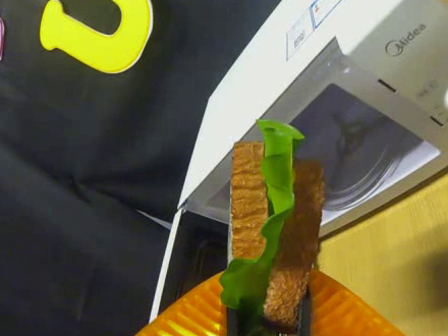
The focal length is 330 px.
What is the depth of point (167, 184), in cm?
87.4
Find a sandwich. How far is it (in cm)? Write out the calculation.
Location: (275, 186)
Endpoints: (230, 231), (318, 240)
Apparent size = √((318 - 230)² + (240 - 231)²) = 88 px
True size ≈ 3.3 cm
Distance from the camera = focal length × true size / apparent size = 330 × 3.3 / 88 = 12.4 cm
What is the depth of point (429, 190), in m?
0.384
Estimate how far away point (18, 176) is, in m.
0.824
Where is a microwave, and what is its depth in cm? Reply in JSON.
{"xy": [366, 64], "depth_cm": 21.9}
